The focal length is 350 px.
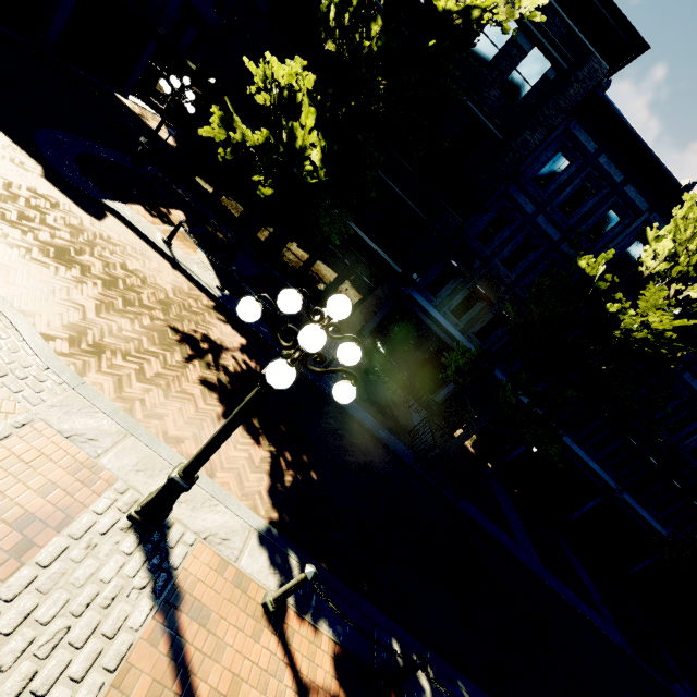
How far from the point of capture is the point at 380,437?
10945 millimetres

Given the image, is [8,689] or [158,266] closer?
[8,689]

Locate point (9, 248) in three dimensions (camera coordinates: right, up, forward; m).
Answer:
(-5.92, 1.74, 6.08)

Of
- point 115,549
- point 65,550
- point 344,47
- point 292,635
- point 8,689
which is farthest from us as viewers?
point 344,47

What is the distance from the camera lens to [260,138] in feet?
36.2

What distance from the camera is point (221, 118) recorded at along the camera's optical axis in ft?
29.3

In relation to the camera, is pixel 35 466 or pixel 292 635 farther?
pixel 292 635

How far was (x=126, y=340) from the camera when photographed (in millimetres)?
6480

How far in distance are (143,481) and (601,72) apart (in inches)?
729

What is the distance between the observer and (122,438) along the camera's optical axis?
484 centimetres

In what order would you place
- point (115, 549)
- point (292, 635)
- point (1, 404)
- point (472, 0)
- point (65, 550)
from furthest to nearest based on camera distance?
point (472, 0)
point (292, 635)
point (1, 404)
point (115, 549)
point (65, 550)

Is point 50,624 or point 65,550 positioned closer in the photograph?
point 50,624

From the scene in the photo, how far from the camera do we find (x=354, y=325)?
52.9 feet

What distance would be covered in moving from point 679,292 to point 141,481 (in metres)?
13.8

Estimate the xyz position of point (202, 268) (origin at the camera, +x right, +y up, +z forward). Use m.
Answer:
(-4.52, 2.47, 10.76)

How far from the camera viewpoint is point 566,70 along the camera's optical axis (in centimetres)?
1288

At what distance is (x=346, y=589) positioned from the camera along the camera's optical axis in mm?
5656

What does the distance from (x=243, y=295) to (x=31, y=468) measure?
8.29 m

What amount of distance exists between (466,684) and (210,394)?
6.90 m

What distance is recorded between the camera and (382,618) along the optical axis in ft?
18.9

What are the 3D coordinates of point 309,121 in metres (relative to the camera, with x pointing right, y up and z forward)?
(-0.94, 5.53, 8.48)

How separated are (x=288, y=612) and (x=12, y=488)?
358cm

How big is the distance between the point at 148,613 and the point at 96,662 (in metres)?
0.55
